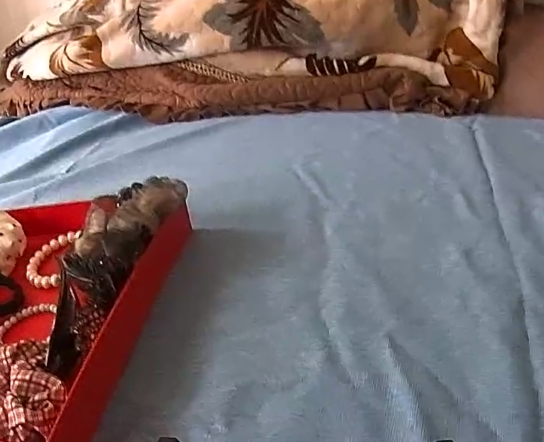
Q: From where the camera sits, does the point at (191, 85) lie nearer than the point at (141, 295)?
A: No.
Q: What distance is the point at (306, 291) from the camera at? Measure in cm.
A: It's 30.1 cm away.
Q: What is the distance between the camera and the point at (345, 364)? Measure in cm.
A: About 24.6 cm.
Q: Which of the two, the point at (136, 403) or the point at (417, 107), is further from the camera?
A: I think the point at (417, 107).
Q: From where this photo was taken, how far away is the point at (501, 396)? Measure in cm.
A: Depth: 20.9 cm.
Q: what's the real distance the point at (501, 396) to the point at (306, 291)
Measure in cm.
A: 14.4 cm or so.
